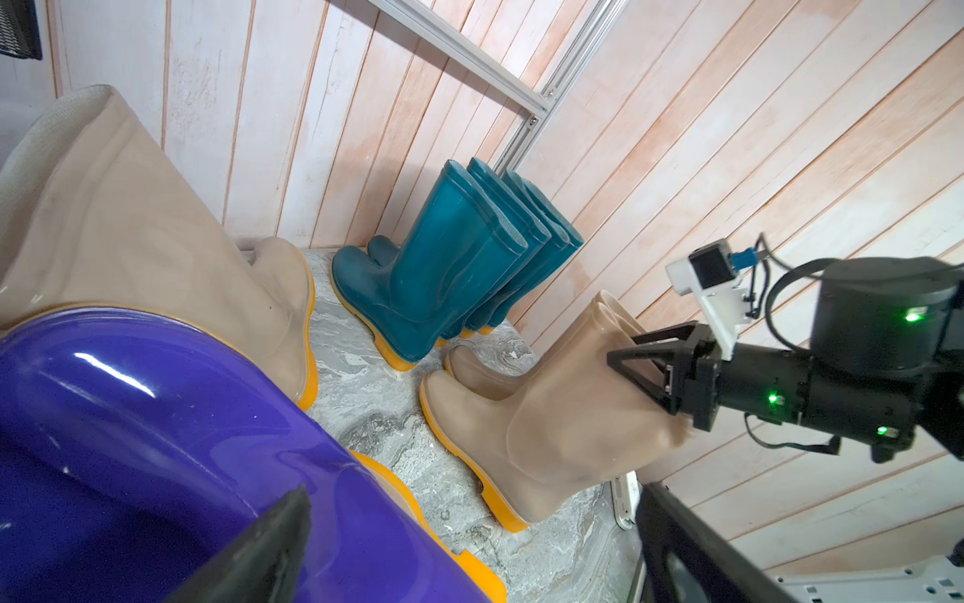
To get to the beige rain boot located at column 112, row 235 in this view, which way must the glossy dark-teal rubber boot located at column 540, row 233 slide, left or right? left
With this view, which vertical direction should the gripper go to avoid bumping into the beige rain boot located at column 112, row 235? down
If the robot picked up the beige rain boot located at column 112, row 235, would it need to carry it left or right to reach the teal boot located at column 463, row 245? right
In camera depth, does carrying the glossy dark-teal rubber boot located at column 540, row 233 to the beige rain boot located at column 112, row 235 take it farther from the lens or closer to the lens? closer
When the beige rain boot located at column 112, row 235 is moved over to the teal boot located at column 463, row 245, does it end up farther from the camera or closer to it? farther
